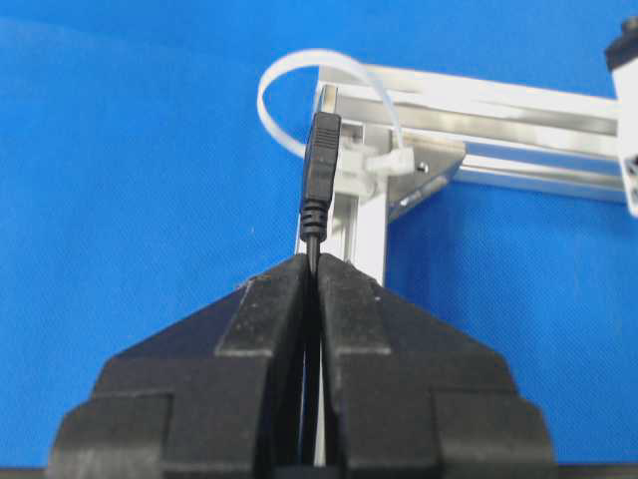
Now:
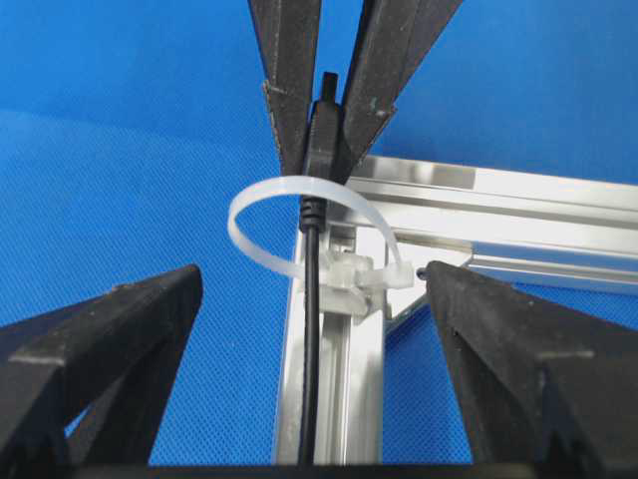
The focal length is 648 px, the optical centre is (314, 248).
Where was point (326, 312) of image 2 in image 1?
[337, 194]
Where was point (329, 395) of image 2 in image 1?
hidden
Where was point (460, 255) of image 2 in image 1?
[453, 154]
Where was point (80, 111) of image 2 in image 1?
[114, 28]
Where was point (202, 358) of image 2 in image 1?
[226, 240]
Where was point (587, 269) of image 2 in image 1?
[564, 173]
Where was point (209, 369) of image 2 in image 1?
[232, 249]
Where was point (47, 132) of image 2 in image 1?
[85, 45]
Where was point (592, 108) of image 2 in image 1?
[575, 42]
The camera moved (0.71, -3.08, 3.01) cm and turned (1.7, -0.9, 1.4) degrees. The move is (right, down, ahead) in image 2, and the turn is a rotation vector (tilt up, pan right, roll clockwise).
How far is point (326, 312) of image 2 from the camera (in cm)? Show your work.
Same point in image 1: (337, 194)
Lens distortion: small
With the camera's turn undone = (337, 194) rotated by (-1.7, 0.9, -1.4) degrees = (346, 213)
Disparity in y = 213 - 312 = -99 px
Pixels from centre = 213 - 248 = -35 px
Depth = (focal length * move down - pixels from centre * move ahead) / disparity = (648 * (-3.08) - (-35) * 3.01) / (-99) = (-1995.84 - (-105.35)) / (-99) = -1890.49 / (-99) = 19.1 cm
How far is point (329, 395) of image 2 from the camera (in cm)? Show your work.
Same point in image 1: hidden, so can't triangulate
Estimated depth ≈ 18.6 cm
